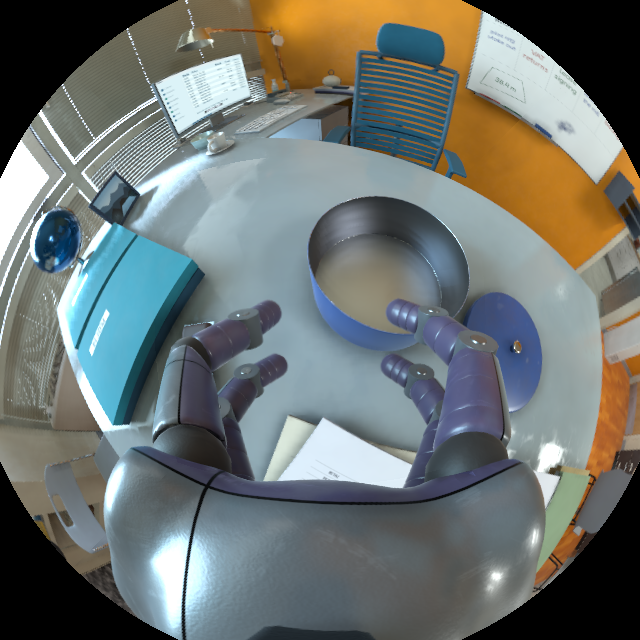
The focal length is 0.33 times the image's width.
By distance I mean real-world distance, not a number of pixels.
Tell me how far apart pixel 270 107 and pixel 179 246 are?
1.03 metres

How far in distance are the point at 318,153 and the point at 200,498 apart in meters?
0.62

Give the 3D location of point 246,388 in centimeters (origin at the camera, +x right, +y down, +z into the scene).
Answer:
(-4.7, 4.4, 12.5)

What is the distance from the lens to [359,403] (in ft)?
0.80

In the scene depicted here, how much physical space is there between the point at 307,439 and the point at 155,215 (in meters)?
0.65

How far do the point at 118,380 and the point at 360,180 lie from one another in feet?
1.97

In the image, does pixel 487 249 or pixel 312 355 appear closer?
pixel 312 355

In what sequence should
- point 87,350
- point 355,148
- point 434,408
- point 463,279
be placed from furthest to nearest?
point 355,148 > point 87,350 > point 463,279 > point 434,408

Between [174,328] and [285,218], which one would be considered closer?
[174,328]

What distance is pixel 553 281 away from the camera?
0.28m

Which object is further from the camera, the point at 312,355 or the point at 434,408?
the point at 312,355

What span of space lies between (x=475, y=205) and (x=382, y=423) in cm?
51.8

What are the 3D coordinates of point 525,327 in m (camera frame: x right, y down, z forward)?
(0.355, 0.013, 0.240)

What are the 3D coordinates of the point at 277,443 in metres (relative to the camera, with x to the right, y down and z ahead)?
(-0.054, 0.157, 0.232)

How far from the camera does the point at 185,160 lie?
0.52m

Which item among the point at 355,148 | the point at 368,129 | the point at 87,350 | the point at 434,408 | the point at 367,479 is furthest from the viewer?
the point at 368,129

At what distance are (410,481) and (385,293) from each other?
252mm

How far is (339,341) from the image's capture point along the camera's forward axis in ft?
0.89

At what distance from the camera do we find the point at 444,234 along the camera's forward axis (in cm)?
23.8

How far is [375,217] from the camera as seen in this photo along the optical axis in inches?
11.34

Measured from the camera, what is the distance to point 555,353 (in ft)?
0.76

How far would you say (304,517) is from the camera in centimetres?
1.9

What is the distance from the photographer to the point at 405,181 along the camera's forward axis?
381mm
